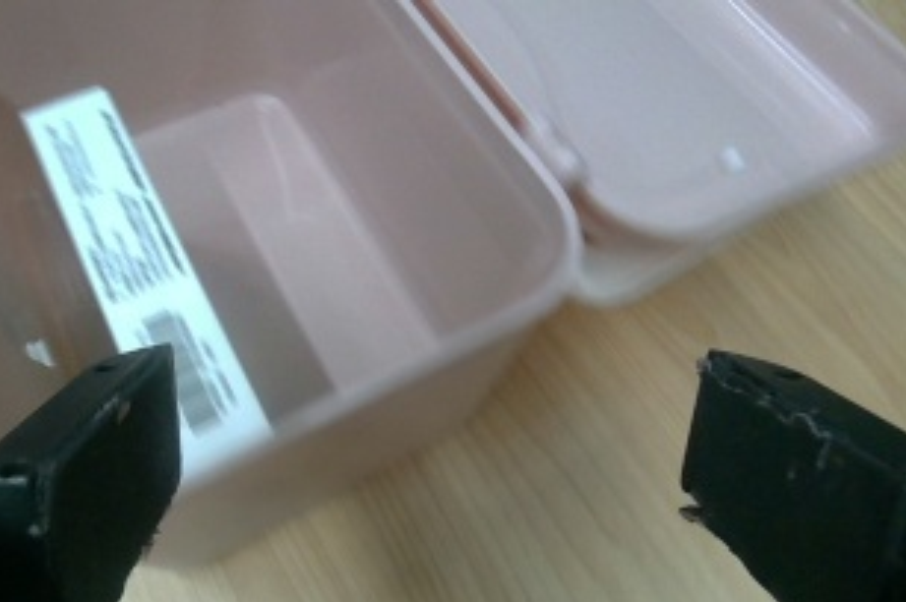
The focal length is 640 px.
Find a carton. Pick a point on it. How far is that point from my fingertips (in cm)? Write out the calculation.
Where the fingertips would meet: at (418, 391), depth ≈ 11.2 cm
Carton: at (143, 252), depth ≈ 18.9 cm
Forward = object depth − fingertip depth = 18.9 − 11.2 = 7.7 cm
Right of the fingertips ≈ -7.5 cm
Down from the fingertips ≈ -3.6 cm
Distance = √(forward² + right² + down²) = √(7.7² + (-7.5)² + (-3.6)²) = 11.3 cm
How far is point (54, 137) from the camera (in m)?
0.205
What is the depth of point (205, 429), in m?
0.168
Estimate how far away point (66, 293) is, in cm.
27.7
